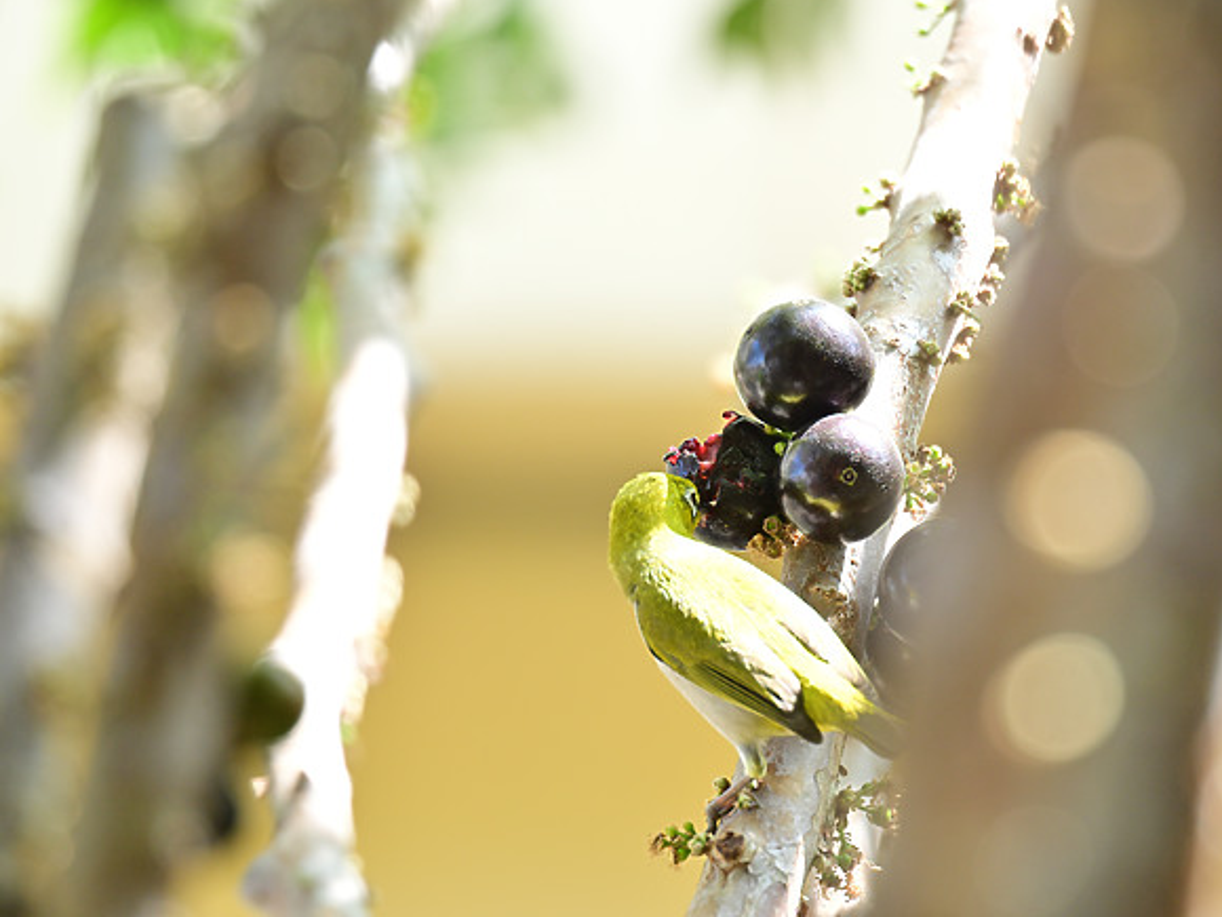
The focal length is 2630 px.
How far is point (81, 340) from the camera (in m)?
0.300
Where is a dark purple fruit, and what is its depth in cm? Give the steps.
Position in the image: (803, 363)
Endpoints: (738, 382), (869, 346)
Size in pixels = sqrt((869 - 738)^2 + (382 - 346)^2) = 136 px
Physical size ≈ 2.5 cm
Depth = focal length * physical size / size in pixels = 2630 * 2.5 / 136 = 48.3 cm
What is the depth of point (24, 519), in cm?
29.8
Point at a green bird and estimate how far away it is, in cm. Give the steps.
Position in the image: (734, 637)
Endpoints: (616, 498), (885, 755)
Size in pixels = sqrt((885 - 616)^2 + (755 - 498)^2) = 372 px
Physical size ≈ 7.2 cm
Depth = focal length * physical size / size in pixels = 2630 * 7.2 / 372 = 50.9 cm
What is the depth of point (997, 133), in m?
0.518
